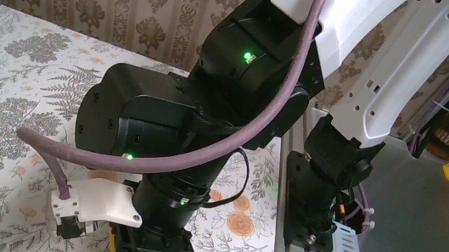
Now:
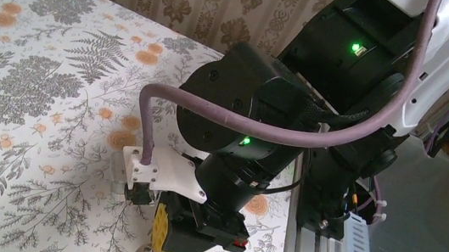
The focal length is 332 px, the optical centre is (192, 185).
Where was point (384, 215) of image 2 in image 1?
[372, 222]
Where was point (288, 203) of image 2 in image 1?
[274, 221]
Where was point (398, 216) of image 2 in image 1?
[388, 222]
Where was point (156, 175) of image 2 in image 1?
moved
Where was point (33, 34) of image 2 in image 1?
[9, 76]
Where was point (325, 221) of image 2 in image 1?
[313, 236]
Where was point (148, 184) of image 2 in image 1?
moved
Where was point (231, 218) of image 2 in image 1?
moved
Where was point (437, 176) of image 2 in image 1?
[423, 176]
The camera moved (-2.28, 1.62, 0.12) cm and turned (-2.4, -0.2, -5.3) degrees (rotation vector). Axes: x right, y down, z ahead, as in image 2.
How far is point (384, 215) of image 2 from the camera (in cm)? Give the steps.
Match in image 1: (372, 222)
Lens distortion: small
With the camera's turn undone = (372, 222) rotated by (2.4, 0.2, 5.3) degrees = (369, 224)
Shift in x = 369 − 384 = -15 px
Pixels from centre = 369 − 192 = 177 px
Depth = (focal length × move right − pixels from centre × move ahead) ÷ shift = (332 × (-2.28) − 177 × 0.12) ÷ (-15) = (-756.96 − 21.24) ÷ (-15) = -778.2 ÷ (-15) = 51.9 cm
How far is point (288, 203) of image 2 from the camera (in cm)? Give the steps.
Match in image 1: (274, 221)
Lens distortion: small
With the camera's turn undone = (274, 221) rotated by (2.4, 0.2, 5.3) degrees = (272, 214)
Shift in x = 272 − 288 = -16 px
Pixels from centre = 272 − 192 = 80 px
Depth = (focal length × move right − pixels from centre × move ahead) ÷ shift = (332 × (-2.28) − 80 × 0.12) ÷ (-16) = (-756.96 − 9.6) ÷ (-16) = -766.56 ÷ (-16) = 47.9 cm
